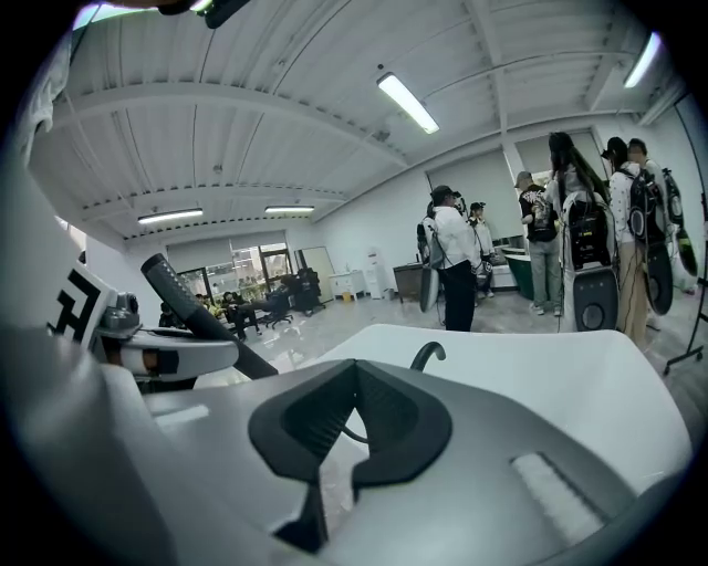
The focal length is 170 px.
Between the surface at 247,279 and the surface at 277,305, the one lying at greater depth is the surface at 247,279.
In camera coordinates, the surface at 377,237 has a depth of 3.9 meters.
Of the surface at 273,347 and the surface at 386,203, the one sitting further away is the surface at 386,203.
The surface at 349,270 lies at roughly 4.8 meters from the camera.
